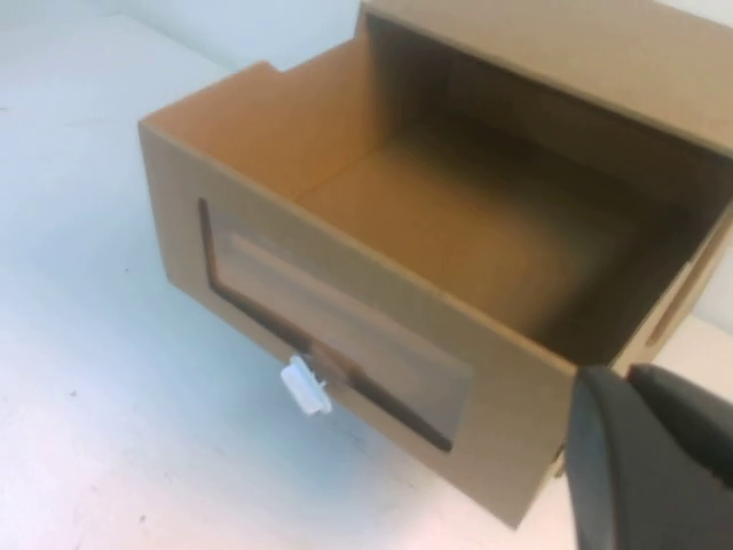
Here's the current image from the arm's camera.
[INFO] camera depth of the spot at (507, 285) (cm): 50
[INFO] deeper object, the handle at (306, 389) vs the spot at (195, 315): spot at (195, 315)
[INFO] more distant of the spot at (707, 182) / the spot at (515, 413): spot at (707, 182)
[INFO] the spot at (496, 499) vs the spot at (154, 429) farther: spot at (154, 429)
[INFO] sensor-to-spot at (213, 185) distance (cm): 37
